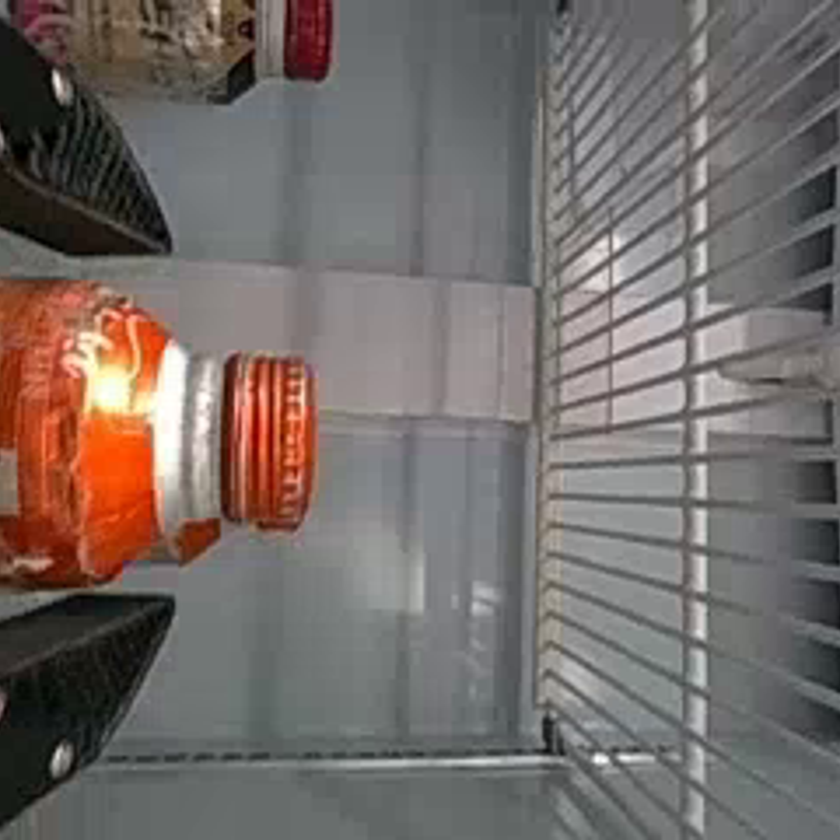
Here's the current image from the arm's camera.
Q: Measure the width of the orange cap at (271, 432) from the image.
A: Probably around 0.8 inches.
Q: Need the orange cap at (271, 432)'s length.
A: It comes to about 1.4 inches.
Q: depth of the bottle at (26, 446)
A: Somewhere near 5.2 inches.
